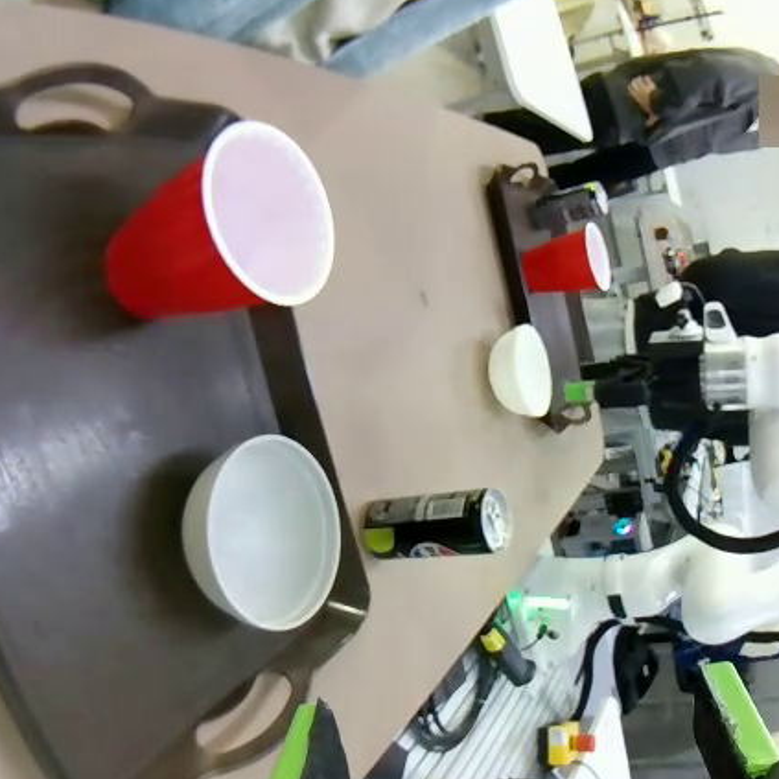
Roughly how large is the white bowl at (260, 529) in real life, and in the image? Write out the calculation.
Physical span ≈ 11.4 cm
Edges: (261, 437), (261, 627)
Apparent span = 627 − 437 = 190 px
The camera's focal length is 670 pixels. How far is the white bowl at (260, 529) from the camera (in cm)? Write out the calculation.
Distance from the camera = focal length × physical span / apparent span = 670 × 11.4 / 190 = 40.2 cm
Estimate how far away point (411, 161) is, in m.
0.711
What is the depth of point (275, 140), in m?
0.305
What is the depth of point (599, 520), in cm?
291.7
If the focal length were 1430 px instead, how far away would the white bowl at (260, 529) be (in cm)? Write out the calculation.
Distance from the camera = focal length × physical span / apparent span = 1430 × 11.4 / 190 = 85.8 cm
